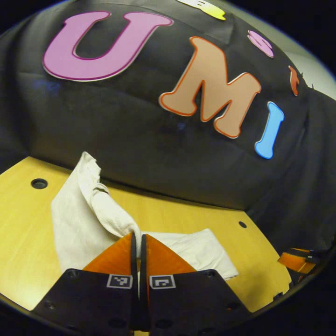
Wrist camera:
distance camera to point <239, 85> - 0.357 meters
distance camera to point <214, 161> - 0.499 meters
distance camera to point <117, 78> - 0.286 meters
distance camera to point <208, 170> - 0.516 meters
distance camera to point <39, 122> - 0.295 meters
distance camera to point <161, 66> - 0.291 meters
